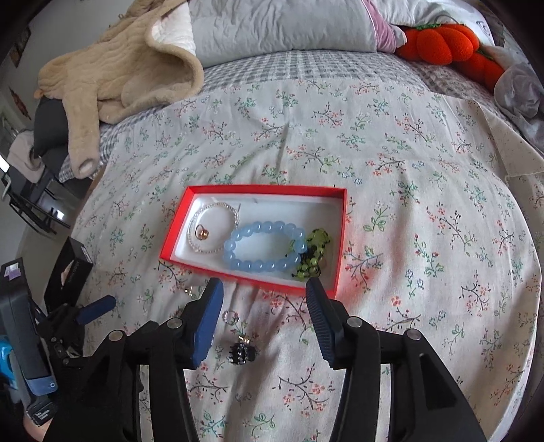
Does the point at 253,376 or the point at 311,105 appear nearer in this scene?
the point at 253,376

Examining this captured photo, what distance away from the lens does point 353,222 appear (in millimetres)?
216

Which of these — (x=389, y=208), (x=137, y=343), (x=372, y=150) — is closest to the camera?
(x=137, y=343)

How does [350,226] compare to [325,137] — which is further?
[325,137]

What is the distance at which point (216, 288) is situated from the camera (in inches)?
4.03

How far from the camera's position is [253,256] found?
0.196m

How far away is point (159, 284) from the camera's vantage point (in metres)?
0.245

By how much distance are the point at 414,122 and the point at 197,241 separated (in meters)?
0.399

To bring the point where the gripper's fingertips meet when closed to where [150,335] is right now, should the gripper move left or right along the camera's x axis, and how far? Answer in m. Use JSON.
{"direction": "left", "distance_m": 0.048}

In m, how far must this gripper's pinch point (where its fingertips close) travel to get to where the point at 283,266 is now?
0.047

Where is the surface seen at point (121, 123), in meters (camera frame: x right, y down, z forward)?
(-0.524, -0.384, 0.551)

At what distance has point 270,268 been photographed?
0.177 metres

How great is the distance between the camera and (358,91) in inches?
11.59

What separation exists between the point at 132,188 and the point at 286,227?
0.345 m

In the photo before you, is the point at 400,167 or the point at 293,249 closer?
the point at 293,249

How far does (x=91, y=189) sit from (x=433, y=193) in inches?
34.65

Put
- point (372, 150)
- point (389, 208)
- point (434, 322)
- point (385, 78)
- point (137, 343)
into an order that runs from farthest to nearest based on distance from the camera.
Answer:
point (385, 78)
point (372, 150)
point (389, 208)
point (434, 322)
point (137, 343)

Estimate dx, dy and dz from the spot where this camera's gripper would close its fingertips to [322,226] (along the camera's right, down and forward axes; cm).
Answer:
(4.9, -3.9, 5.2)

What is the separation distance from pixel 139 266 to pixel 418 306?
35.6 cm

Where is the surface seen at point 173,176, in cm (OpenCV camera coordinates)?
(-16.3, -9.4, 33.7)

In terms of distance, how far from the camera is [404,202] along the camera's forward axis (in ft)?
0.676

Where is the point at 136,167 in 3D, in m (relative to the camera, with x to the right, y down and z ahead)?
(-0.304, -0.146, 0.409)

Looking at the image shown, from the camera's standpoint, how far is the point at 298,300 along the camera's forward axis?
7.78 inches

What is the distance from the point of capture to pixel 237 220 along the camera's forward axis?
21.9 cm

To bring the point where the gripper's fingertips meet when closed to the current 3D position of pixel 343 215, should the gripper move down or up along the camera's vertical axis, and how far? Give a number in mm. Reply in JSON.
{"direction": "up", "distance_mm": 48}

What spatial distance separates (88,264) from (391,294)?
500 mm

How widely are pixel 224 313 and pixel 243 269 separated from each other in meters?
0.068
